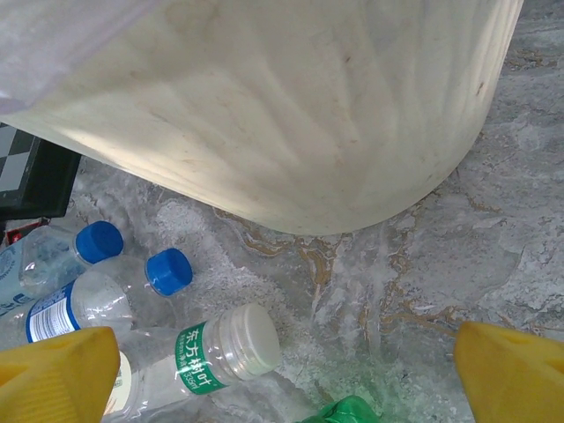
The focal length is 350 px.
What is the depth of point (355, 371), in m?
0.195
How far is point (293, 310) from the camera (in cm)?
22.2
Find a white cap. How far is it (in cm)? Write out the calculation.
Position in the image: (248, 332)
Opposite edges: (237, 307), (262, 373)
Span in pixels = √((262 − 237)² + (373 − 307)²) = 71 px
Real span ≈ 3.8 cm
Distance from the camera = focal length × real span ÷ span in pixels = 350 × 3.8 ÷ 71 = 18.7 cm
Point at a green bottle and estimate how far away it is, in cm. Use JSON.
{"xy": [349, 410], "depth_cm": 15.9}
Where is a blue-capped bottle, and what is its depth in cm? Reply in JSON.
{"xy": [48, 259], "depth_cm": 26.4}
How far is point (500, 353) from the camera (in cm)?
7.5
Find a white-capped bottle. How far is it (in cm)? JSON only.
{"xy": [171, 366], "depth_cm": 19.2}
